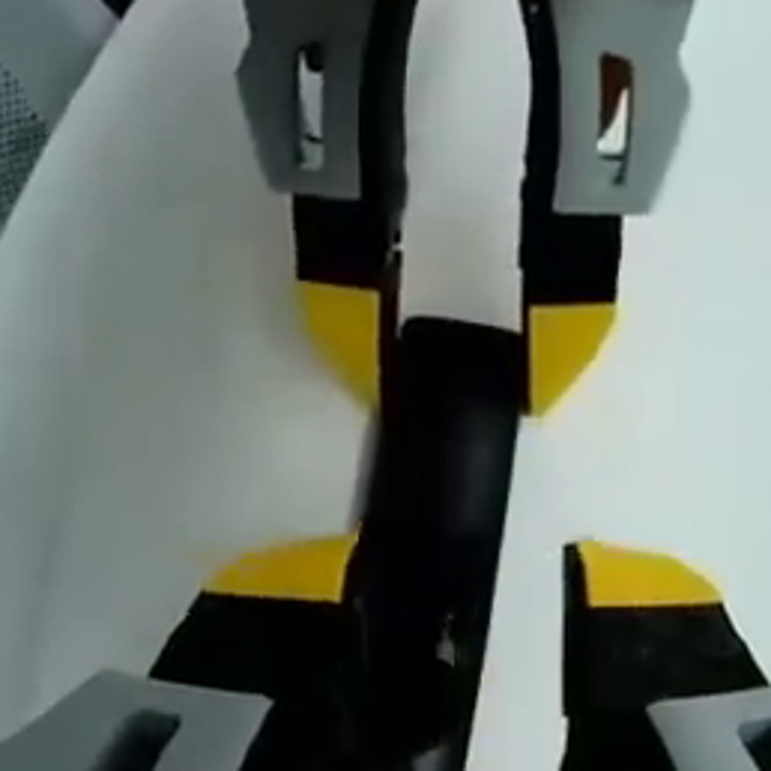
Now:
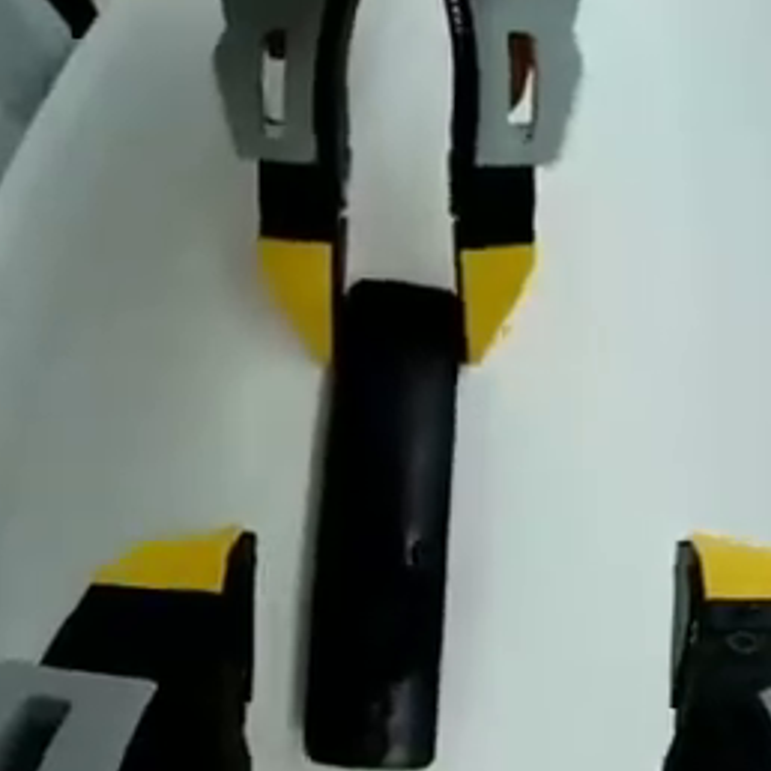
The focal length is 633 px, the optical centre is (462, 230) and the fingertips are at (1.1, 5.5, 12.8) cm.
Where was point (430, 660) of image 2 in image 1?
[459, 730]
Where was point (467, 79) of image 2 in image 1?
[546, 109]
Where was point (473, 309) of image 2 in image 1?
[539, 363]
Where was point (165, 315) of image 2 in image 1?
[199, 346]
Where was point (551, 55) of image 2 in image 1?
[651, 84]
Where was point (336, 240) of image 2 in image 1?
[385, 283]
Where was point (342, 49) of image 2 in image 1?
[393, 68]
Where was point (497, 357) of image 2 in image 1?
[563, 410]
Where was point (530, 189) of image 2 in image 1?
[616, 242]
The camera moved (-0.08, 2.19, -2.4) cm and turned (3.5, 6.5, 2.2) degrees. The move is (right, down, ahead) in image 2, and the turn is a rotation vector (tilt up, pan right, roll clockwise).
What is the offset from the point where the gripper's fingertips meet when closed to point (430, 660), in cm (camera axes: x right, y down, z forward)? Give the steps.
Same point in image 1: (459, 730)
Lens distortion: too large to triangulate
Depth by eye ≈ 15.0 cm
Right of the camera ≈ -0.9 cm
Down from the camera ≈ 12.2 cm
From the fingertips = (right, down, depth) − fingertips = (-0.9, 12.2, 15.0) − (1.1, 5.5, 12.8) = (-2.0, 6.7, 2.2) cm
Between the fingers? no
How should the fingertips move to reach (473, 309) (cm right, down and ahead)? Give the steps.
Same point in image 1: (539, 363)
Lens distortion: small
Without the rotation = (539, 363) rotated by (-3.5, -6.5, -2.2) degrees = (473, 401)
Disparity in y = 401 − 309 = 92 px
Pixels from centre = 401 − 230 = 171 px
Depth = (focal length × move down − pixels from centre × move ahead) / disparity = (633 × 2.19 − 171 × (-2.4)) / 92 = (1386.27 − (-410.4)) / 92 = 1796.67 / 92 = 19.5 cm
Right of the camera = (x − centre x) × depth / focal length = (473 − 462) × 19.5 / 633 = 0.3 cm
Down from the camera = (y − centre y) × depth / focal length = (309 − 230) × 19.5 / 633 = 2.4 cm
From the fingertips = (right, down, depth) − fingertips = (0.3, 2.4, 19.5) − (1.1, 5.5, 12.8) = (-0.8, -3.1, 6.7) cm
Between the fingers? no
